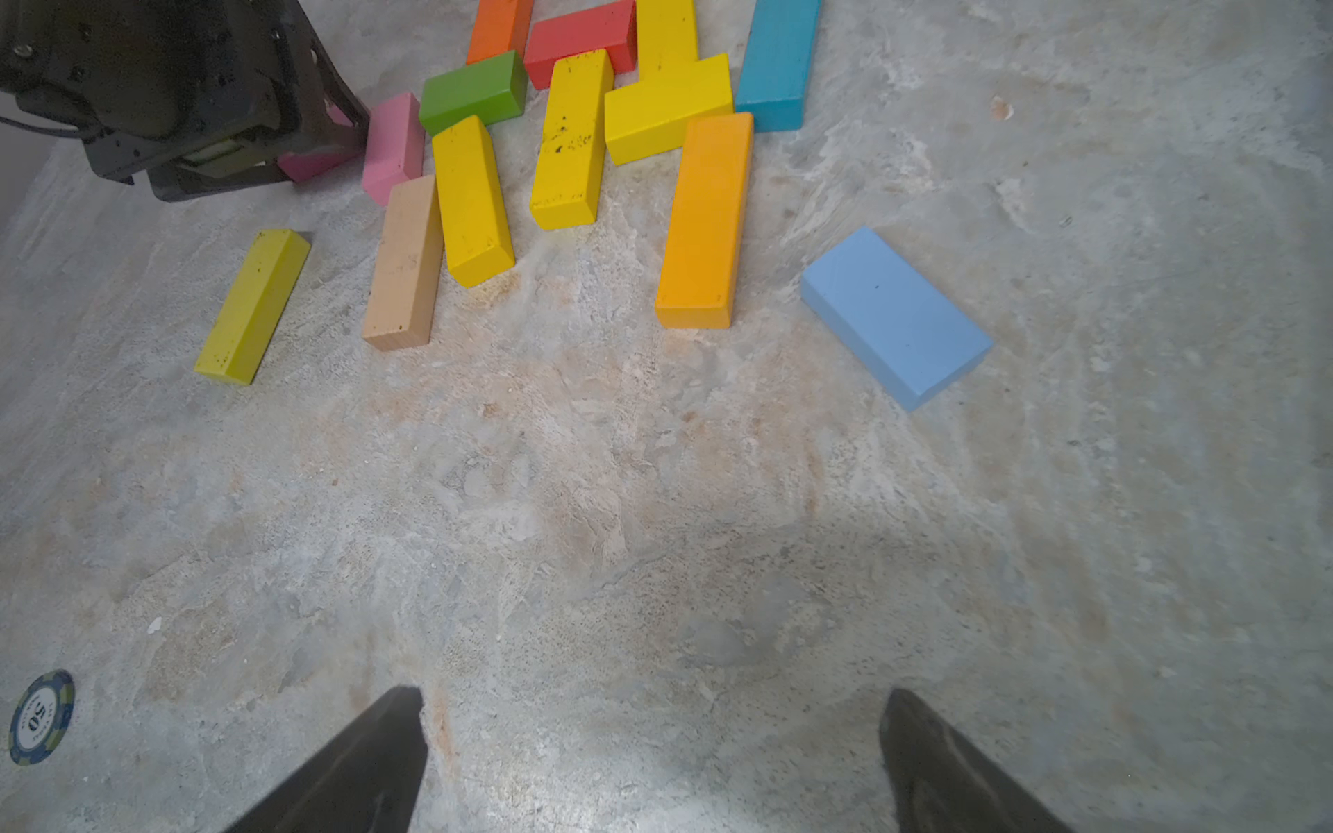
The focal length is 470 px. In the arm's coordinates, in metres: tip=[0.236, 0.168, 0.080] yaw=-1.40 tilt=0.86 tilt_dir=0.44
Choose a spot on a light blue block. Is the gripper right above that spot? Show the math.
Light blue block: at (894, 313)
Spot straight below the gripper: (710, 676)
Error right in the picture ≈ 0.072 m
Error up in the picture ≈ 0.109 m
Picture right, in the arm's axes = (cos(yaw), sin(yaw)) = (cos(-1.40), sin(-1.40)) = (0.170, -0.985)
Picture up, in the arm's axes = (-sin(yaw), cos(yaw)) = (0.985, 0.170)
Move = error right · picture right + error up · picture up = 0.072 · (0.170, -0.985) + 0.109 · (0.985, 0.170) = (0.120, -0.052) m
New position = tip + move = (0.236, 0.168) + (0.120, -0.052) = (0.356, 0.116) m
Distance to move = √(0.120² + (-0.052)²) = 0.131 m
Lined up (within 0.02 m)? 0.131 ≥ 0.02, so no
